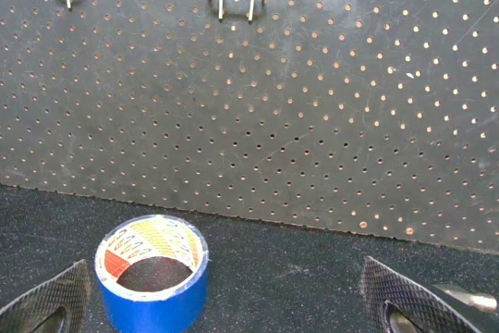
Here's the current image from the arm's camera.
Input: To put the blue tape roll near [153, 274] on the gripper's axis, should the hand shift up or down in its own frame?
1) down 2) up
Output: 1
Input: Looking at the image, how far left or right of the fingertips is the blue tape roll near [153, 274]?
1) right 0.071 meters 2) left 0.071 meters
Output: 2
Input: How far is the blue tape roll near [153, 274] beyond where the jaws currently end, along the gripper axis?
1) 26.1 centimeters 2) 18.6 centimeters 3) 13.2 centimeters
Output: 3
